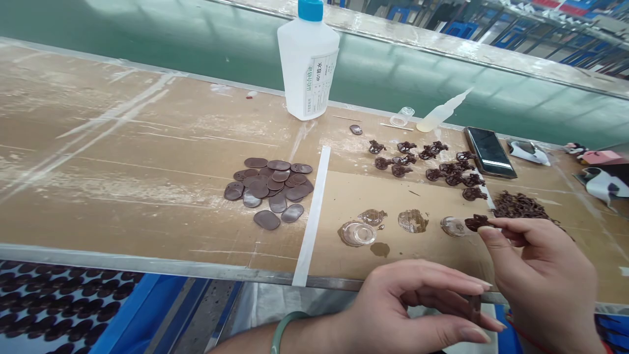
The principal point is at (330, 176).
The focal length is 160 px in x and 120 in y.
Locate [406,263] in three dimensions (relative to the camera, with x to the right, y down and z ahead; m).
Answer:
(0.078, 0.118, 0.160)

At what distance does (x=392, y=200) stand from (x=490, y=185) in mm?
226

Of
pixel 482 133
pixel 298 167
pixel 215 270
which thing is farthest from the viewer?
pixel 482 133

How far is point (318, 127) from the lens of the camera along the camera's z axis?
0.31 m

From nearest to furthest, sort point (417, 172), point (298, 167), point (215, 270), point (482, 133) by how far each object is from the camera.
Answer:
point (215, 270) → point (298, 167) → point (417, 172) → point (482, 133)

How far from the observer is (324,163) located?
265 mm

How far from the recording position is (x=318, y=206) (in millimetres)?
222

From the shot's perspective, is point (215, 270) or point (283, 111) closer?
point (215, 270)

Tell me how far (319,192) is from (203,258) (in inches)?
6.57

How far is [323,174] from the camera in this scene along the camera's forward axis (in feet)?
0.82

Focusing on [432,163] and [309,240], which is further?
[432,163]

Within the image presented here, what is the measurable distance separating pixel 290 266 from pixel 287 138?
0.25m

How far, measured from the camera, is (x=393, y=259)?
0.20 meters

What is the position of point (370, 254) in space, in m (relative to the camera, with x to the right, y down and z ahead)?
(0.050, 0.132, 0.199)

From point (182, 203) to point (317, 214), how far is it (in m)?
0.17

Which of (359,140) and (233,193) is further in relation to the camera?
(359,140)

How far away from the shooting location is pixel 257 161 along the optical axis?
0.24 metres

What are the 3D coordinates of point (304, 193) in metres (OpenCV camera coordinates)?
(-0.038, 0.033, 0.229)

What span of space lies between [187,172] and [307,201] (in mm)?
179

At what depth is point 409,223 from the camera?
0.23 meters

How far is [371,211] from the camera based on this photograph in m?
0.23

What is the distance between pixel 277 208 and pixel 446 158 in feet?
1.14

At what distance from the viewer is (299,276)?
17.9 cm
